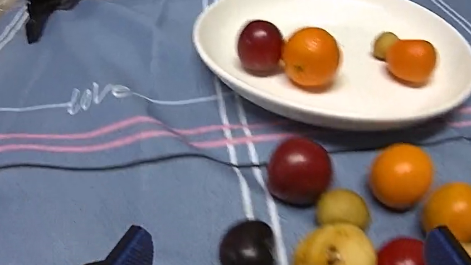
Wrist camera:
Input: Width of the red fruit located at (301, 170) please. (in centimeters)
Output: Around 3.5 cm, I'd say.
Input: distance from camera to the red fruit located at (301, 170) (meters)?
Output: It's about 0.179 m away.
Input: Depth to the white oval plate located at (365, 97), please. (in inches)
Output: It's roughly 10.4 in from the lens.
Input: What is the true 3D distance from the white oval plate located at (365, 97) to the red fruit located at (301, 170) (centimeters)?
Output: Approximately 11.1 cm.
